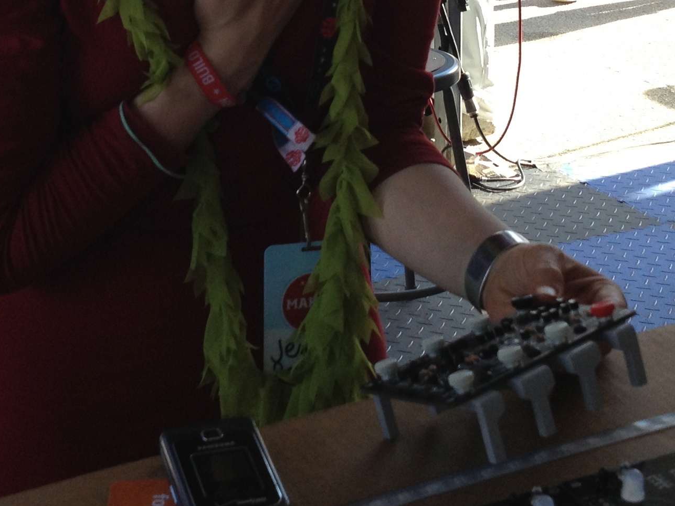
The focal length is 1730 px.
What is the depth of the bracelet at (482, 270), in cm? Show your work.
Endpoints: (517, 231), (468, 302)
True size ≈ 5.2 cm
Apparent size = √((517 - 468)² + (302 - 231)²) = 86 px
Depth = focal length × true size / apparent size = 1730 × 5.2 / 86 = 104.6 cm
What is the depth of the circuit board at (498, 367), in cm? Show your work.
Endpoints: (380, 429), (635, 311)
True size ≈ 15.2 cm
Apparent size = √((635 - 380)² + (429 - 311)²) = 281 px
Depth = focal length × true size / apparent size = 1730 × 15.2 / 281 = 93.6 cm
